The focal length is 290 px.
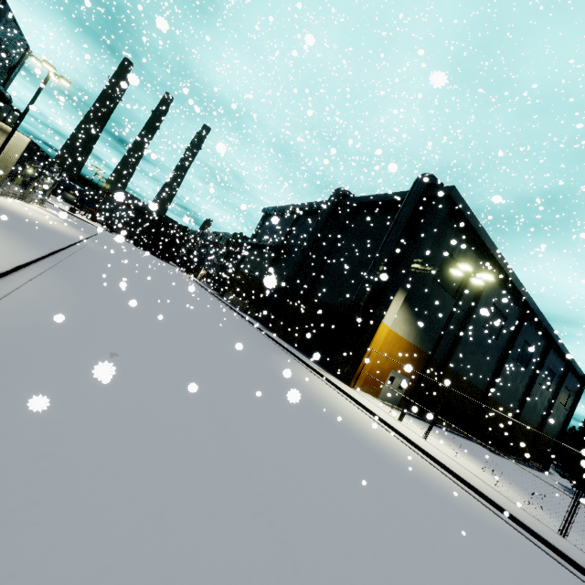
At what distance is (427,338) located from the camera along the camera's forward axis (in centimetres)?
2400

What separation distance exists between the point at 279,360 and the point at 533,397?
40.0 metres

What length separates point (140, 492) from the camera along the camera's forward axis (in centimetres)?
333

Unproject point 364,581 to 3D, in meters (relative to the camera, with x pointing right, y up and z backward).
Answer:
(0.93, -3.74, -3.79)

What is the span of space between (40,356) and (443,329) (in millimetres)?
18066

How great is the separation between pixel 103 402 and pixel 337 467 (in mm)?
5170

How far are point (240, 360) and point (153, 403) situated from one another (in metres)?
6.88

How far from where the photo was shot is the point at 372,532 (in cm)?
498

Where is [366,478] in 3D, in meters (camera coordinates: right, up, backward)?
(1.81, -4.52, -7.11)

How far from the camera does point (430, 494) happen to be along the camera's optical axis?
8391 mm

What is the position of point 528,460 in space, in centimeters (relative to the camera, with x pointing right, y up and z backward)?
(3315, -2353, -4103)

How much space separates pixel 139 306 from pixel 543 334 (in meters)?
43.9

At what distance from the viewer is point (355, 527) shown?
15.9ft

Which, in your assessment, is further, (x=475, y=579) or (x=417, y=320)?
(x=417, y=320)

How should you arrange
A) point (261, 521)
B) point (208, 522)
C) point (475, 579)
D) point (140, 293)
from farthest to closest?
point (140, 293), point (475, 579), point (261, 521), point (208, 522)

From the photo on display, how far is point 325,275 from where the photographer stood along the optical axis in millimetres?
28141

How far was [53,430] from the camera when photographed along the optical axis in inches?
139

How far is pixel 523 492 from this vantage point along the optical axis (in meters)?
16.3

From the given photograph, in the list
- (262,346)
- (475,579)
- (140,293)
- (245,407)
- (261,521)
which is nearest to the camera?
(261,521)

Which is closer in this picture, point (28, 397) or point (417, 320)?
point (28, 397)

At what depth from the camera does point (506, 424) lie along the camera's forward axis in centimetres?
3581

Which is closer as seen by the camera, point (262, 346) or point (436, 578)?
point (436, 578)

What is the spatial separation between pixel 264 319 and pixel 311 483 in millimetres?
28314
